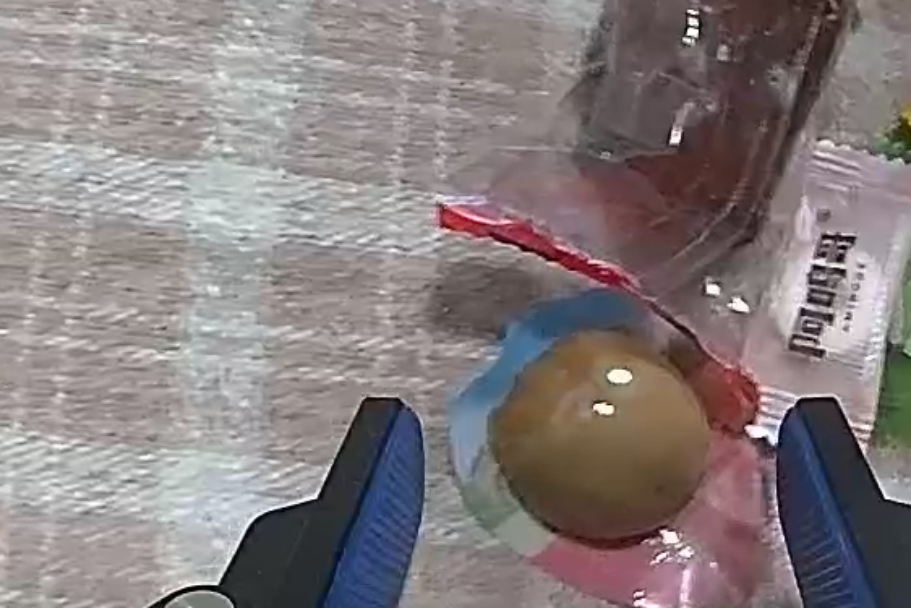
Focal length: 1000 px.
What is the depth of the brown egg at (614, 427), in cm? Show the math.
True size ≈ 2.7 cm
Opposite edges: (530, 512), (673, 369)
Size in the image = √((673 − 530)² + (512 − 369)²) = 202 px
Depth = focal length × true size ÷ size in the image = 1000 × 2.7 ÷ 202 = 13.4 cm
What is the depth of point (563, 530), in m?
0.128
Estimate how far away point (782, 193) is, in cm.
15.5
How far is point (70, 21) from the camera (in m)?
0.128
